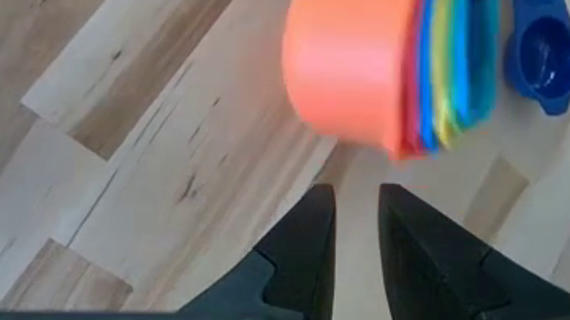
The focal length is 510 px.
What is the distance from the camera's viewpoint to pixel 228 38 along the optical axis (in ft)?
0.824

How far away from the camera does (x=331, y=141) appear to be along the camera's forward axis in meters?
0.272

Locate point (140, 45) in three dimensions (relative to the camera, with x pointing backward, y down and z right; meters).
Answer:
(-0.238, -0.053, -0.067)

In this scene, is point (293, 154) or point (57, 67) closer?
point (57, 67)

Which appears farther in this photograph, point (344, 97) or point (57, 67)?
point (57, 67)

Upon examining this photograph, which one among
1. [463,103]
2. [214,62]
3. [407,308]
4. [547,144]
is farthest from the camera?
[547,144]

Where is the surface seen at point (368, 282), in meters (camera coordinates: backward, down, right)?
(-0.284, 0.067, 0.046)

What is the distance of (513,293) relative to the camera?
62mm

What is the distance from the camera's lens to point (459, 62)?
0.182 m

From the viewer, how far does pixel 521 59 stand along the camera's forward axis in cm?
29.6

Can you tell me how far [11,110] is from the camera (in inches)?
8.76

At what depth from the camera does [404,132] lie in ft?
0.614

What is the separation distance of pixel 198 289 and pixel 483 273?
0.203m

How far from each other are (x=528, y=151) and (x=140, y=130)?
0.770 ft

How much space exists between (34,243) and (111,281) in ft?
0.121

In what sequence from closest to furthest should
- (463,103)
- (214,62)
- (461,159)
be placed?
(463,103) < (214,62) < (461,159)

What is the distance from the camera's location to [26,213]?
0.744 ft

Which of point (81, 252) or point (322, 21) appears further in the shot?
point (81, 252)

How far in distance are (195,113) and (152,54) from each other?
0.034 metres

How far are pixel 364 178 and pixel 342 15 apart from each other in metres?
0.112

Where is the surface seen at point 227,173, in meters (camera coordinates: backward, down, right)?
(-0.255, 0.006, -0.028)

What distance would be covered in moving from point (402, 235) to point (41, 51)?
19.6 centimetres

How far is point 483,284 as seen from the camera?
0.212 feet
